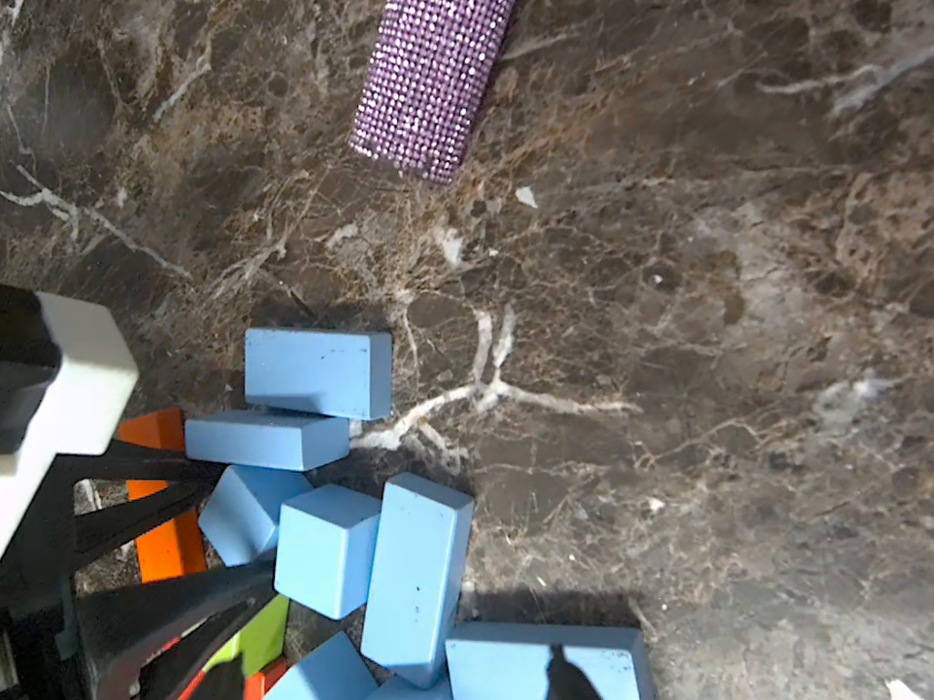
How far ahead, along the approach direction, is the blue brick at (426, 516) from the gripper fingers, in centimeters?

About 10.5 cm.

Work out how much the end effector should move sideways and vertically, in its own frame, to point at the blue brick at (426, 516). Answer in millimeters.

Right by 12 mm and down by 69 mm.

